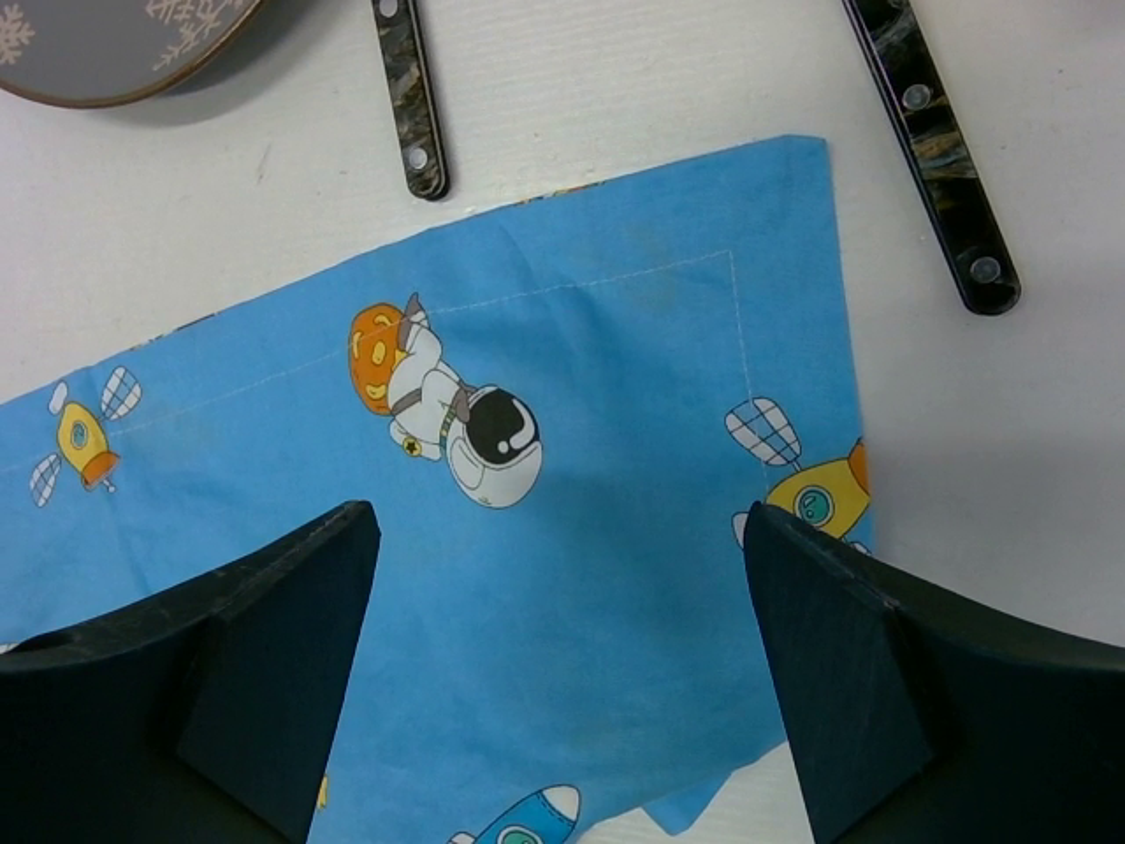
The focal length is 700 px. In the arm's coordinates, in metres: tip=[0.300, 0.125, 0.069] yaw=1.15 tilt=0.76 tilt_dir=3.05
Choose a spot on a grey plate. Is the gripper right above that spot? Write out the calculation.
Grey plate: pixel (79, 53)
Going straight down, the gripper lands at: (624, 457)
Offset right in the image ≈ -0.187 m
Offset up in the image ≈ 0.133 m
Image right, in the arm's axes = (cos(yaw), sin(yaw)) = (cos(1.15), sin(1.15)) = (0.408, 0.913)
Image up, in the arm's axes = (-sin(yaw), cos(yaw)) = (-0.913, 0.408)
Move = offset right × image right + offset up × image up = -0.187 × (0.408, 0.913) + 0.133 × (-0.913, 0.408) = (-0.198, -0.116) m
Goal = tip + move = (0.300, 0.125) + (-0.198, -0.116) = (0.102, 0.009) m
Length of the move = √((-0.198)² + (-0.116)²) = 0.229 m
Lined up (within 0.02 m)? 0.229 ≥ 0.02, so no
